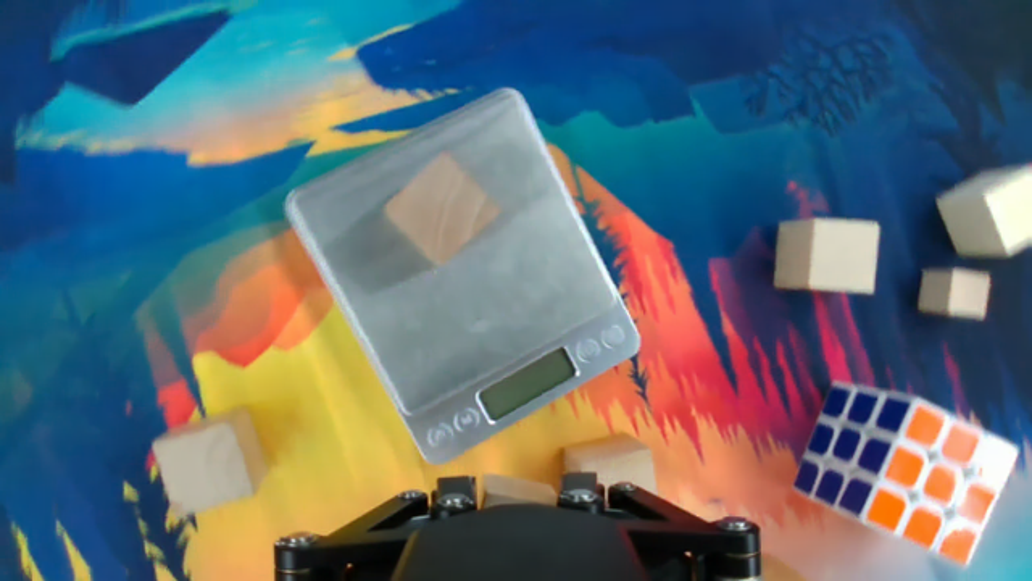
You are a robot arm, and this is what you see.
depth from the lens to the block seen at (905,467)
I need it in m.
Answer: 0.290 metres
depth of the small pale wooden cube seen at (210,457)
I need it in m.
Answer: 0.271 metres
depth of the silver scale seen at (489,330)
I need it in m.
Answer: 0.303 metres
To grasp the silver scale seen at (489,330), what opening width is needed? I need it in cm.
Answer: 10.3 centimetres
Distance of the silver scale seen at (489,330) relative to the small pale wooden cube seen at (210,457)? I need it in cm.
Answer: 11.6 centimetres
